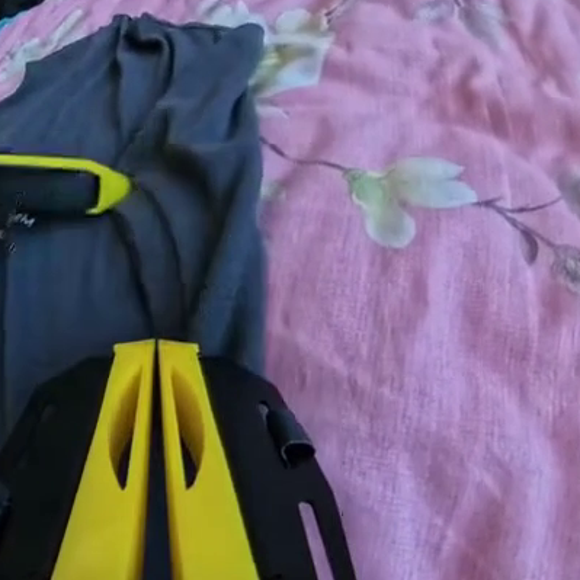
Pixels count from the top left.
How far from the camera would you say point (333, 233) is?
19.0 cm
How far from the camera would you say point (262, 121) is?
24.6 cm
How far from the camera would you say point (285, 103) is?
25.0 cm
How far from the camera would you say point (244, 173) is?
20.6 cm
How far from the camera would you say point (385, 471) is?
13.9 cm
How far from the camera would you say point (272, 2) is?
32.2 cm
